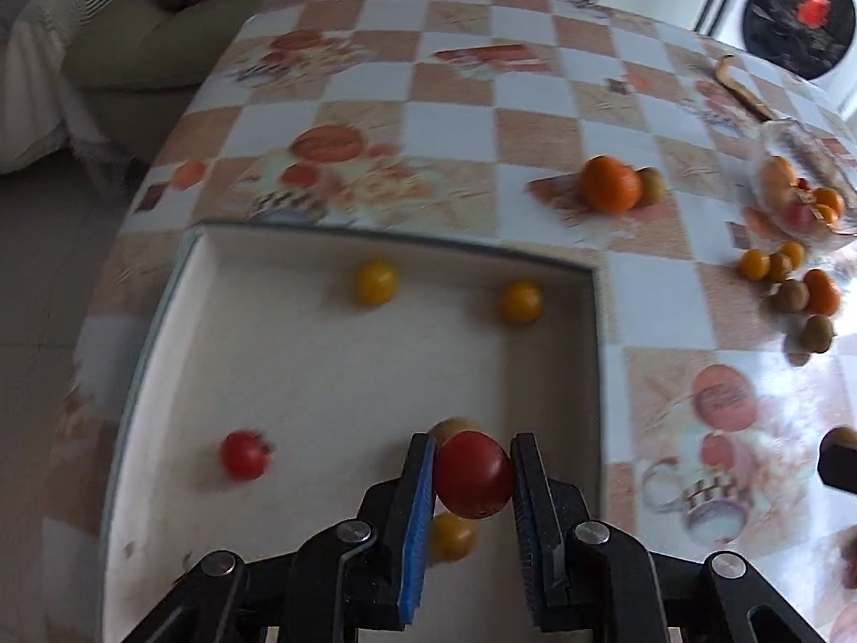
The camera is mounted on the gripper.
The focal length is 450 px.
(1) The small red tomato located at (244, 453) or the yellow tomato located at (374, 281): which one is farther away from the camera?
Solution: yellow tomato
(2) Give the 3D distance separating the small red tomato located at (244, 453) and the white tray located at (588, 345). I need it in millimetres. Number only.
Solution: 161
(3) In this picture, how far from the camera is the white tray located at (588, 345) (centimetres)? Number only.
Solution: 20
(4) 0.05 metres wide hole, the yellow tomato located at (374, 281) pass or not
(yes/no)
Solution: yes
